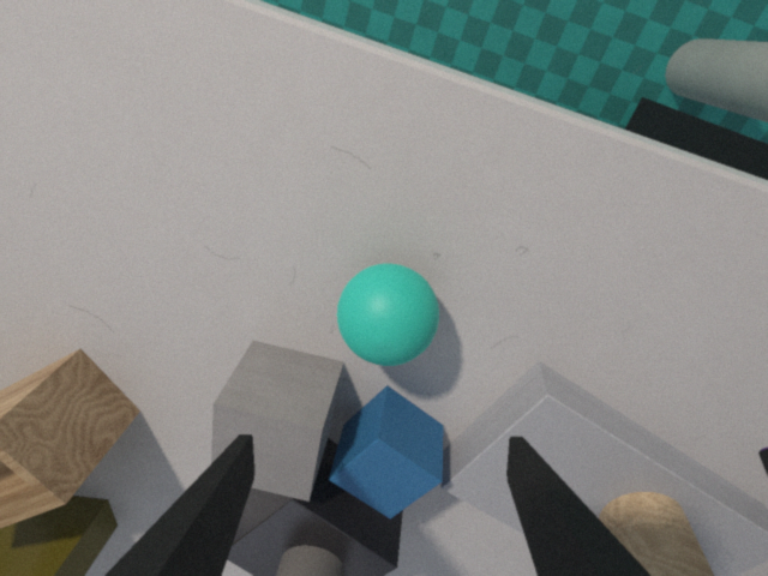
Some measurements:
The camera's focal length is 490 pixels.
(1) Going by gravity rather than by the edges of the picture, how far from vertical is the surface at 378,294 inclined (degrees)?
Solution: 38
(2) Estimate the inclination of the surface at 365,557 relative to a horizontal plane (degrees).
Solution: 1
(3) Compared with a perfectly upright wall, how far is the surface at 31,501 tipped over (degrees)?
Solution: 90
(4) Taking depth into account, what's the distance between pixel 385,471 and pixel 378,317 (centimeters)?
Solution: 8.5
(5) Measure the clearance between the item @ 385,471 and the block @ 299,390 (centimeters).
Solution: 0.7
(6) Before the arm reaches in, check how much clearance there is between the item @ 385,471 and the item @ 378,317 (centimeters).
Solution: 3.4
